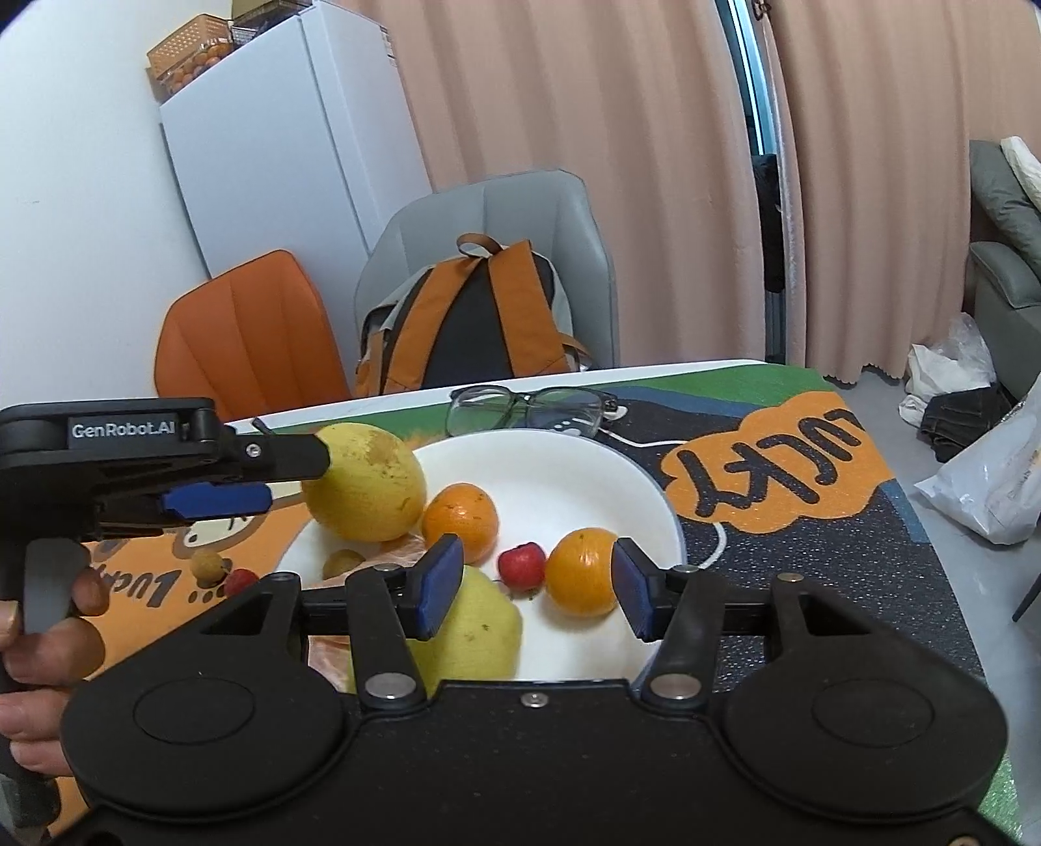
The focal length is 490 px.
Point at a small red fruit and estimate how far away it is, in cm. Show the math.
Location: (522, 565)
Endpoints: (515, 547), (531, 589)
Span in the image = √((531 − 515)² + (589 − 547)²) = 45 px
True span ≈ 2.1 cm
Depth = focal length × true span ÷ span in the image = 490 × 2.1 ÷ 45 = 22.9 cm
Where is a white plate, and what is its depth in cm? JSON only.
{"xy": [551, 486], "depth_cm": 26.4}
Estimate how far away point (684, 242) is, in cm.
131.4
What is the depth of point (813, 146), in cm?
104.9
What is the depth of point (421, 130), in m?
1.22
